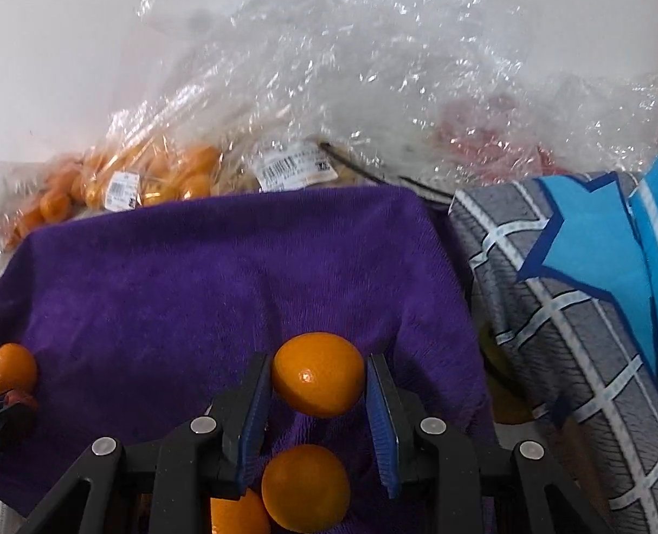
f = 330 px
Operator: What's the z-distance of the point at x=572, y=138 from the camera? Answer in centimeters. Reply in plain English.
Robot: Somewhere near 23.7cm.
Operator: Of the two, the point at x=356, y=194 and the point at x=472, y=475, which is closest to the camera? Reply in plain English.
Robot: The point at x=472, y=475, I think.
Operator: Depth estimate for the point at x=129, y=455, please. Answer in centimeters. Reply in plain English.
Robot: The point at x=129, y=455 sits about 6.3cm away.
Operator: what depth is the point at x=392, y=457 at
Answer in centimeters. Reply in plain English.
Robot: Roughly 6.9cm from the viewpoint.
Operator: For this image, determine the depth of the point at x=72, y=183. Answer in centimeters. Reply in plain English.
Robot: Around 29.0cm.
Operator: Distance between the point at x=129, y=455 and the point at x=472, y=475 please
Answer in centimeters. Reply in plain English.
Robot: Roughly 8.2cm.
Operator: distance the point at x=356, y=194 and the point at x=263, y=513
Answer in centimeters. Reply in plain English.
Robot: The distance is about 17.2cm.
